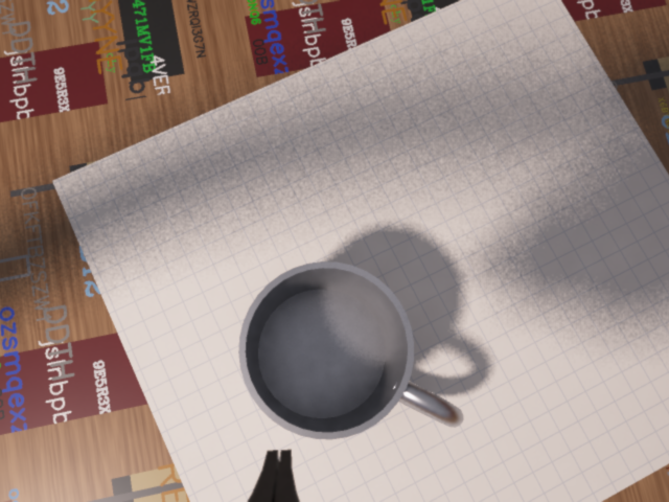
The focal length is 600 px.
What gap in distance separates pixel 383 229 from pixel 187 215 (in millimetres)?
117

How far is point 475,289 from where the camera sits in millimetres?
358

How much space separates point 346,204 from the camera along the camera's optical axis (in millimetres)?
363

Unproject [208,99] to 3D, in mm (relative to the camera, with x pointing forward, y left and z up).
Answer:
(374, 79, 94)

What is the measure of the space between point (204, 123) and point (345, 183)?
0.309 feet

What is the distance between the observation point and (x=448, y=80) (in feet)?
1.254

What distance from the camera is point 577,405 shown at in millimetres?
348

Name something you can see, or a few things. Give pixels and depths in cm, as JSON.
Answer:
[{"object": "mug", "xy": [332, 354], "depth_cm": 34.2}]

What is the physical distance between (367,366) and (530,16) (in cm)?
24.8

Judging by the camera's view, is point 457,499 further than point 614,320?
No

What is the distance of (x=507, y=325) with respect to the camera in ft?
1.162

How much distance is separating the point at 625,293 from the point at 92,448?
319 mm

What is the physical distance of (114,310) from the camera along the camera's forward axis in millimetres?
345

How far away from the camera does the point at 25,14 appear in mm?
379

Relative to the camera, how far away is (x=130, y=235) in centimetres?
35.3

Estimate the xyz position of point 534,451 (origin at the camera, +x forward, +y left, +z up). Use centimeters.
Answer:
(34.2, -11.2, -11.2)
